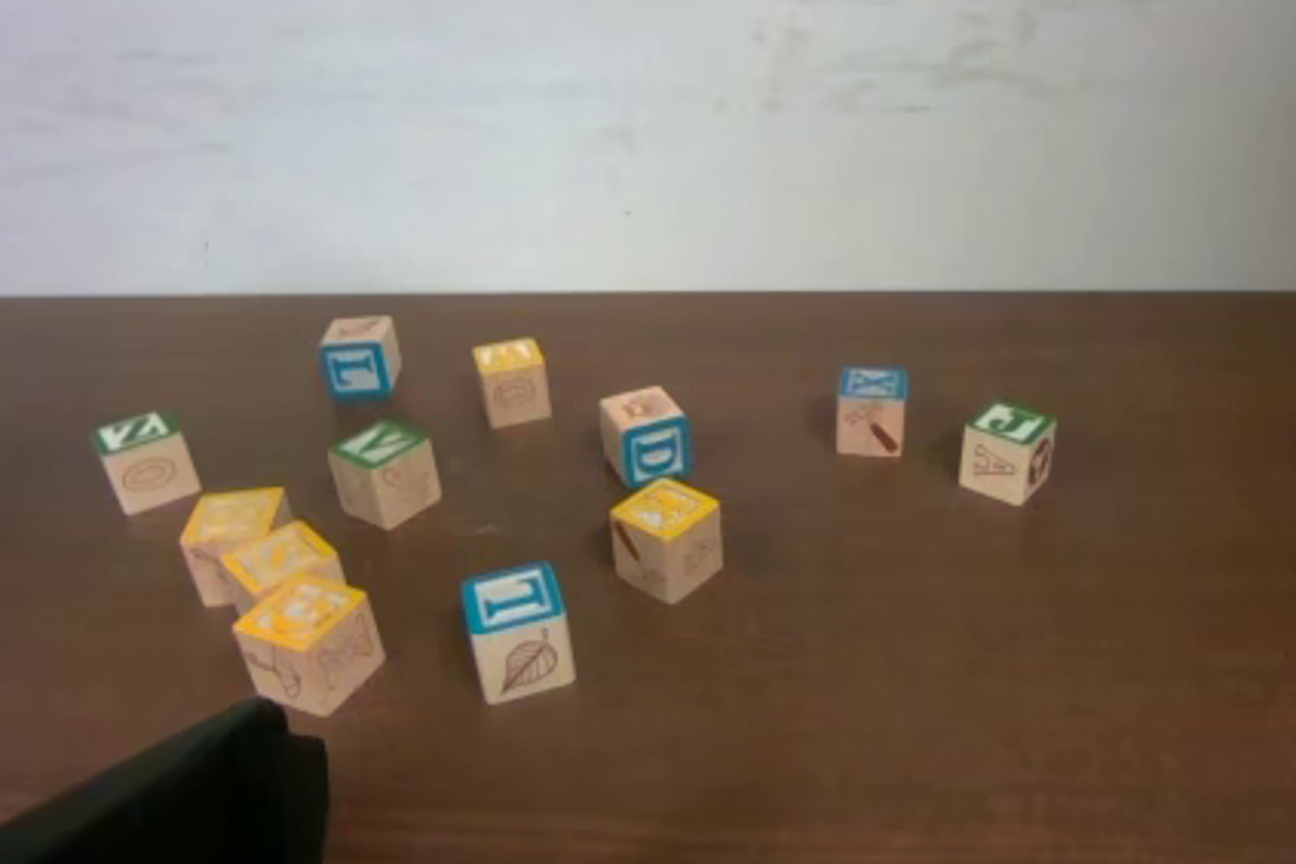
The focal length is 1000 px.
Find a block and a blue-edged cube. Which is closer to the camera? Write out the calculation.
Block: pixel (307, 632), depth ~ 31.4 cm
Blue-edged cube: pixel (360, 338), depth ~ 49.6 cm
Depths: 31.4 < 49.6
Closer to the camera: block
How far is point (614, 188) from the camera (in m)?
0.598
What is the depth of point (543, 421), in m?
0.488
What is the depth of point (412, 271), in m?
0.624
